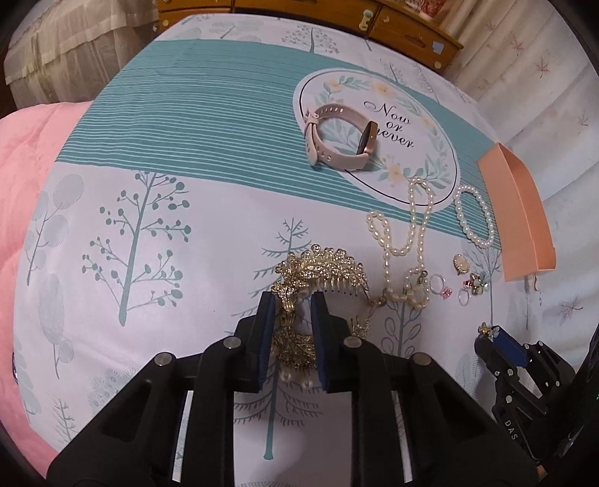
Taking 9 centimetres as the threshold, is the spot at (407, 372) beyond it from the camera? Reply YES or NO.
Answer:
NO.
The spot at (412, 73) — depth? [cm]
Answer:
About 28.4 centimetres.
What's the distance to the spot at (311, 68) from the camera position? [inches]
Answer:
About 8.5 inches.
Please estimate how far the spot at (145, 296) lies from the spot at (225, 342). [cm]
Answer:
About 7.5 centimetres.
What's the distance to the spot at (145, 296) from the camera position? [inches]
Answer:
About 4.5 inches.
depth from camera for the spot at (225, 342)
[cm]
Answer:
About 7.7 centimetres.
